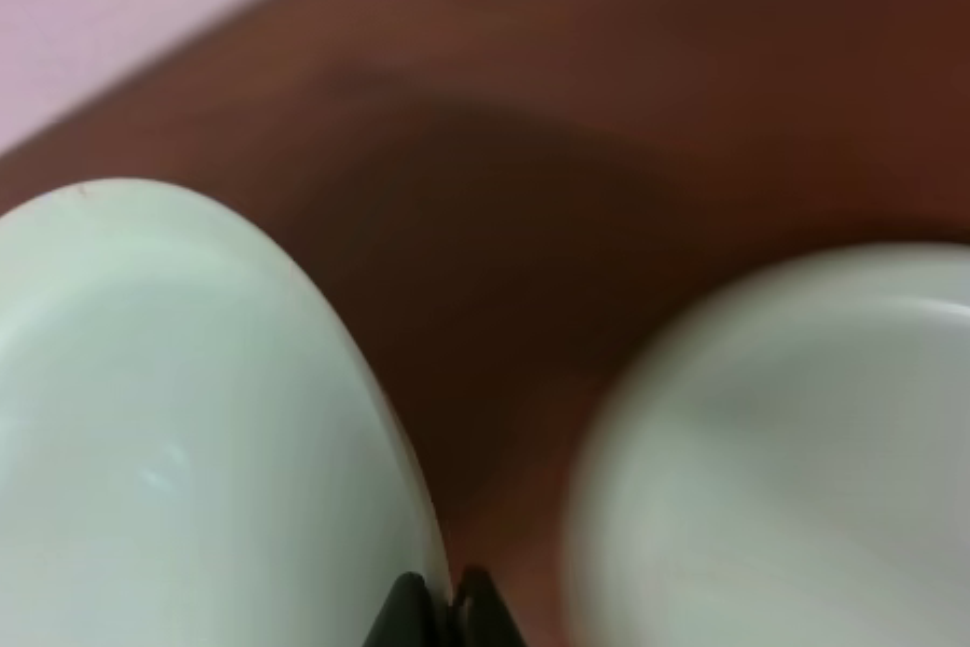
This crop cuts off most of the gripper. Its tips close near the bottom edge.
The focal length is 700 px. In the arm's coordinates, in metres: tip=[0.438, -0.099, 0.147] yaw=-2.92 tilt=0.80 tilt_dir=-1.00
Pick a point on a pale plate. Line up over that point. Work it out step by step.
Pale plate: at (846, 563)
Where the gripper would land: (580, 612)
Error right in the picture ≈ 0.081 m
Error up in the picture ≈ 0.015 m
Picture right, in the arm's axes = (cos(yaw), sin(yaw)) = (cos(-2.92), sin(-2.92)) = (-0.976, -0.220)
Picture up, in the arm's axes = (-sin(yaw), cos(yaw)) = (0.220, -0.976)
Move = error right × picture right + error up × picture up = 0.081 × (-0.976, -0.220) + 0.015 × (0.220, -0.976) = (-0.076, -0.032) m
New position = tip + move = (0.438, -0.099) + (-0.076, -0.032) = (0.362, -0.131) m
Distance to move = √((-0.076)² + (-0.032)²) = 0.082 m
Lined up already (within 0.02 m)? 0.082 ≥ 0.02, so no
